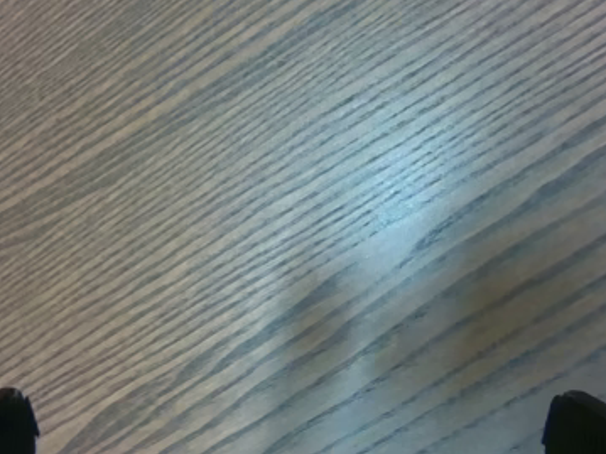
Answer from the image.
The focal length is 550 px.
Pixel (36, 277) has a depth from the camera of 24 cm.
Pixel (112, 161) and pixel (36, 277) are 6 cm apart.
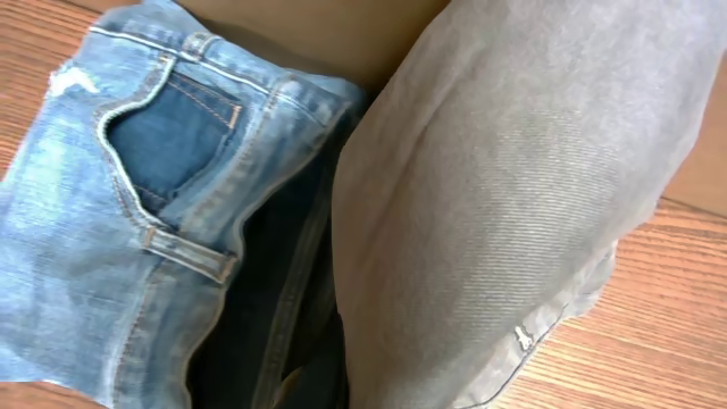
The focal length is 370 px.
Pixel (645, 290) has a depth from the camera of 29 cm.
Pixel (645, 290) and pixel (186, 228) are 33 cm apart.
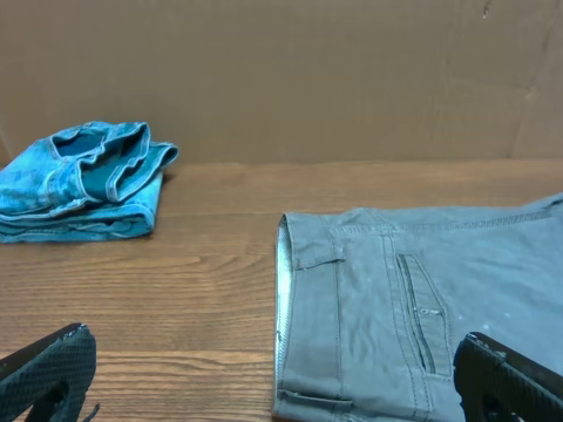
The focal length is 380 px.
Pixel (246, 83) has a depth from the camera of 55 cm.
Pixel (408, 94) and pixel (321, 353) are 43 cm apart.
